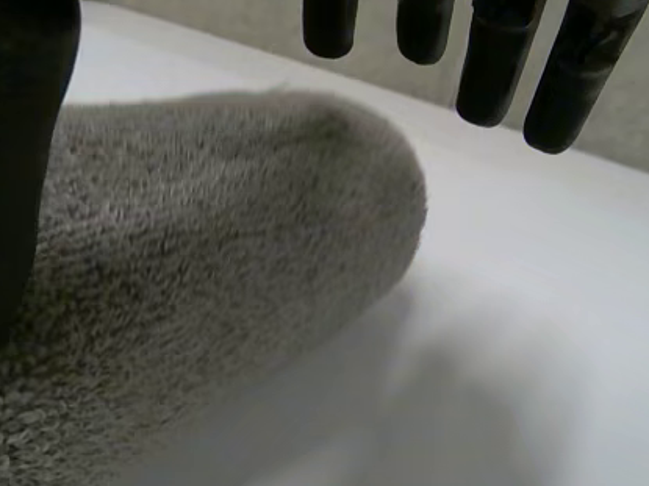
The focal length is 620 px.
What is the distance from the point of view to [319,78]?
0.691m

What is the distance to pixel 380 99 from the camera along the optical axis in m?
0.658

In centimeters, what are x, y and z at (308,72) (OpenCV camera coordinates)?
(-1.8, -19.1, 70.4)

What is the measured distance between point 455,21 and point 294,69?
184mm

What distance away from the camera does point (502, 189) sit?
487 millimetres

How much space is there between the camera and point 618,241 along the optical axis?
43.3 cm

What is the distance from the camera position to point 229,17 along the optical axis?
78.1 centimetres

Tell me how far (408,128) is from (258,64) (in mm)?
223

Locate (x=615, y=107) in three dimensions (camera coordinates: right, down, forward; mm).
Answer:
(267, -125, 580)

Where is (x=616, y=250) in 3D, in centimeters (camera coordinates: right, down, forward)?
(19.6, 0.5, 41.9)

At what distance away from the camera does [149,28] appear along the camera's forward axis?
790 mm

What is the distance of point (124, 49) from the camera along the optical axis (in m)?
0.700

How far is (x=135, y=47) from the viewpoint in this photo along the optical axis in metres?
0.712

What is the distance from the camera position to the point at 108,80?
59.6 centimetres
